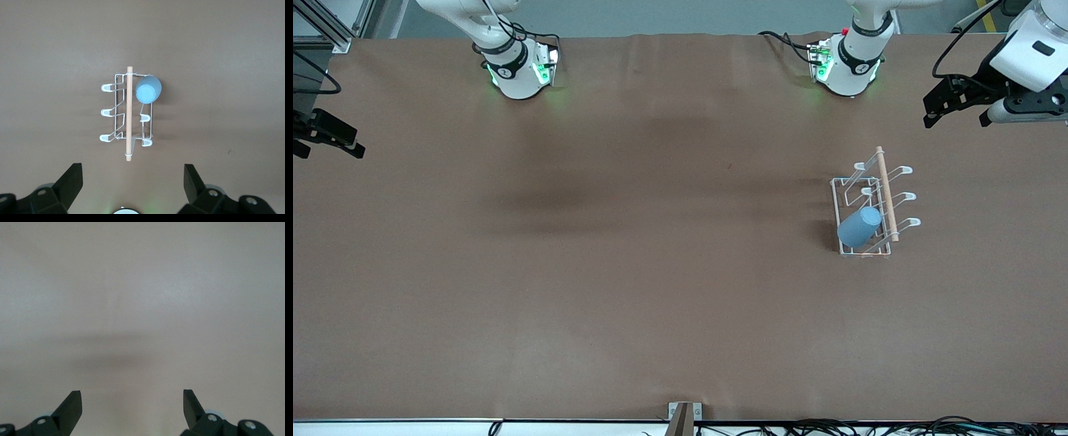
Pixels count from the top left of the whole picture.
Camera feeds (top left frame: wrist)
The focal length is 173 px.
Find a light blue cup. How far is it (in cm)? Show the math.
Location: (148, 89)
Edges: (139, 80), (156, 98)
Apparent span = sqrt((156 - 139)^2 + (98 - 80)^2) = 25 px
Physical span ≈ 7.0 cm
Depth = focal length * physical span / apparent span = 173 * 7.0 / 25 = 48.4 cm
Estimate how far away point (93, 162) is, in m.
0.657
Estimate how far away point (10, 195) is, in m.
0.099
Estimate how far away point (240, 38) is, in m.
0.579
